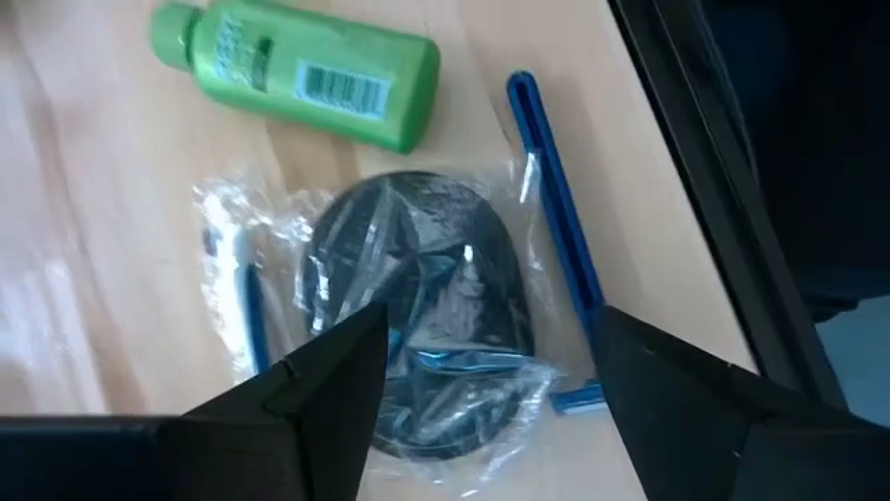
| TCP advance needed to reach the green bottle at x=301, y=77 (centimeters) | 6 |
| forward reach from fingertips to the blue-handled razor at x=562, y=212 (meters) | 0.06 |
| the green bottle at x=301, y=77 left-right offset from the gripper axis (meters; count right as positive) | -0.06 |
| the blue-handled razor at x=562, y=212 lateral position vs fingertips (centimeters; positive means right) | 3 |
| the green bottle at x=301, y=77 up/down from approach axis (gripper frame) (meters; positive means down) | -0.06 |
